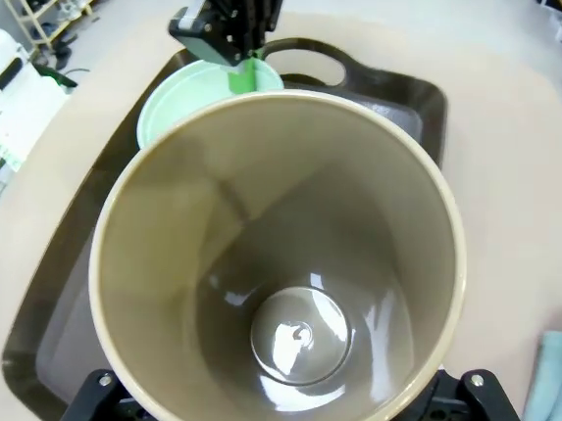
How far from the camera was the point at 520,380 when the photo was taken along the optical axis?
7.82 inches

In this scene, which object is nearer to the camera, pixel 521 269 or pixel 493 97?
pixel 521 269

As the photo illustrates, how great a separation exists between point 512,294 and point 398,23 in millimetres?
1967

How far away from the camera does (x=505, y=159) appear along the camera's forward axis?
28.5cm

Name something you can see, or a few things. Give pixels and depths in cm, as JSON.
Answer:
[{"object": "tall brown cup", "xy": [282, 269], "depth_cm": 18.1}, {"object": "pale green bowl", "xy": [179, 100], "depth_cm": 28.6}]

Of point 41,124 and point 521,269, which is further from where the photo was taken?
point 41,124

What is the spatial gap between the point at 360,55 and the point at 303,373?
333 millimetres

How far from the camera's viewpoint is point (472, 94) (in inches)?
12.83

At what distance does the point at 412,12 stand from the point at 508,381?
85.87 inches

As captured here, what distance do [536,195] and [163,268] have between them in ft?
1.018

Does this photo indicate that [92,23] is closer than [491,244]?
No

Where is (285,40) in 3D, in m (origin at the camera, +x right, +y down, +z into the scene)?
(0.004, -0.173, 0.335)

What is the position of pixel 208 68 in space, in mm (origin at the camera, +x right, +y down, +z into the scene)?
(-64, -126, 292)

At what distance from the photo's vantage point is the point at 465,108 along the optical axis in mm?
317

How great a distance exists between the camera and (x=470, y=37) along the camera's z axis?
167.9 centimetres

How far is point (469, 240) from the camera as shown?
10.03 inches

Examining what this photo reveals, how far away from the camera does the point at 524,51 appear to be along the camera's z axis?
1.613 meters

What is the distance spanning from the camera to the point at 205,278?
0.153 metres
